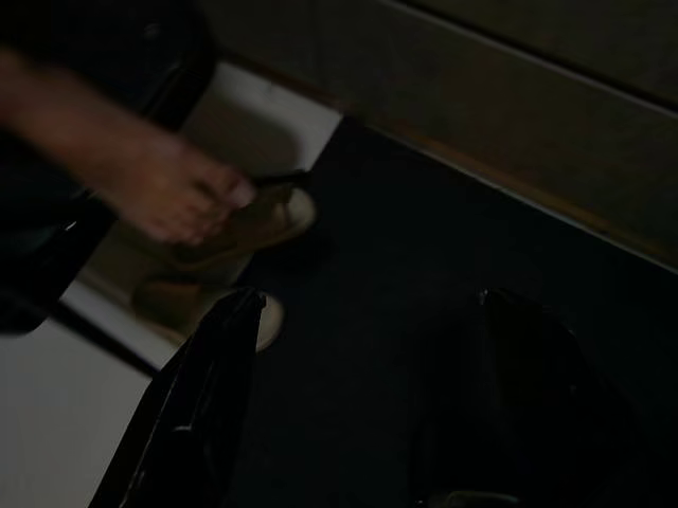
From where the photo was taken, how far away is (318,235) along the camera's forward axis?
80.3 centimetres

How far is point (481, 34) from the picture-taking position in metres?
0.479

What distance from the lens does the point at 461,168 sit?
794 millimetres

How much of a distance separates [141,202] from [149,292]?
454 mm

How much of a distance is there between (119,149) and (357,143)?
553 millimetres

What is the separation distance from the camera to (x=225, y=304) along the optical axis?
100 mm

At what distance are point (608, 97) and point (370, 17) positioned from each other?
29.5 centimetres

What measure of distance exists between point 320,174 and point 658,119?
0.534 meters

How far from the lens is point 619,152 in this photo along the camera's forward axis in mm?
527

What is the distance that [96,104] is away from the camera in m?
0.343

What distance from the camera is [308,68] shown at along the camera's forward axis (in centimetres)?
72.6

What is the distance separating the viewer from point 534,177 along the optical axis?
2.220ft

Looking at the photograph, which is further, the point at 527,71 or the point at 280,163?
the point at 280,163

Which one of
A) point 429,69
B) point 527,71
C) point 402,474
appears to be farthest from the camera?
point 402,474

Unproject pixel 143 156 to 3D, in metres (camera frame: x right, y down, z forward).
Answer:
(-0.164, -0.080, 0.355)

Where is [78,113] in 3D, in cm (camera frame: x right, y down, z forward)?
(-20.5, -10.9, 33.4)

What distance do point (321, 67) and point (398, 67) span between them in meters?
0.159

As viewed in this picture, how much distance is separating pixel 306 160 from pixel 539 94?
17.74 inches

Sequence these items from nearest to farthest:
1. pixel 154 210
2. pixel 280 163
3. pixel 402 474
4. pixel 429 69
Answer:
pixel 154 210
pixel 429 69
pixel 402 474
pixel 280 163

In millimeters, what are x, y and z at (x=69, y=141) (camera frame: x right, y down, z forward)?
(-213, -88, 335)

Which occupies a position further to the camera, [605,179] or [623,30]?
[605,179]

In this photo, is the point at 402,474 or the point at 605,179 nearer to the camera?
the point at 605,179

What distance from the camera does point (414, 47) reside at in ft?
1.800
